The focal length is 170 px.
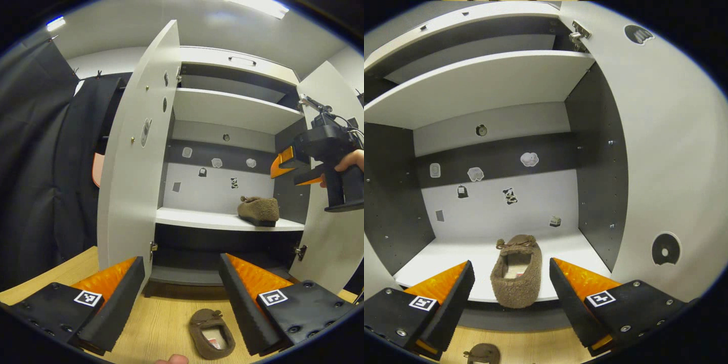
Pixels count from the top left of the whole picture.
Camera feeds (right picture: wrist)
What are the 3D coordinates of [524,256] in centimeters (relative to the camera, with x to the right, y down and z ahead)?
(-3.4, 16.4, 27.9)

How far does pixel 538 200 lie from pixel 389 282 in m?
0.50

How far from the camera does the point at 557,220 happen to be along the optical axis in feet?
1.66

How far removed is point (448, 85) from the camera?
210mm

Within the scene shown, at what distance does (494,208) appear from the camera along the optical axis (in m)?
0.47

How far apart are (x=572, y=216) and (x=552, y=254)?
0.17 meters

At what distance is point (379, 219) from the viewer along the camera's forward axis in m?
0.21

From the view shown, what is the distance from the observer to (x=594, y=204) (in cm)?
37.2

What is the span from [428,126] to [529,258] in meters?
0.51

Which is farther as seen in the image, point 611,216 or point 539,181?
point 539,181

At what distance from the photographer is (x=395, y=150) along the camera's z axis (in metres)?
0.29

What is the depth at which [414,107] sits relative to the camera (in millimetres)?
235

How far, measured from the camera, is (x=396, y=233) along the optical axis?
0.26 m

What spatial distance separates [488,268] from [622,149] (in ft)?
1.28

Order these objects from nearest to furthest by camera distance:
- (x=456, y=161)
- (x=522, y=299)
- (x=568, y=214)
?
1. (x=522, y=299)
2. (x=456, y=161)
3. (x=568, y=214)

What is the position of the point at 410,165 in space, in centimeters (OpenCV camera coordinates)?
(-41.0, -6.5, 36.3)

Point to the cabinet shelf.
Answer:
[563,262]
